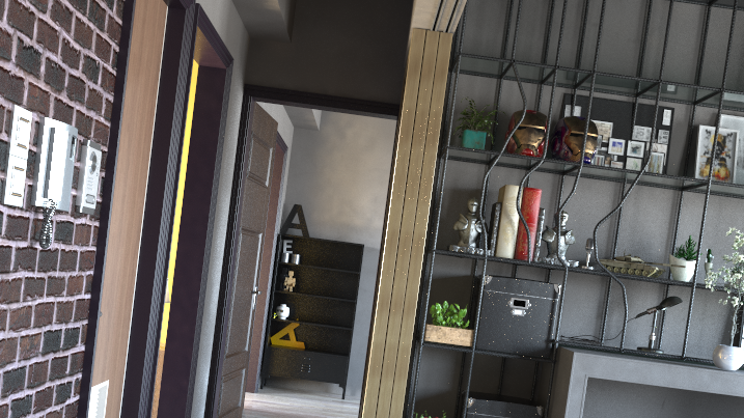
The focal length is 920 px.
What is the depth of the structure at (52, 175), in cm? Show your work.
Endpoints: (60, 120), (46, 248)
True size ≈ 38.3 cm
Size in pixels = sqrt((60 - 46)^2 + (248 - 120)^2) = 129 px
Depth = focal length * true size / size in pixels = 920 * 38.3 / 129 = 273.1 cm
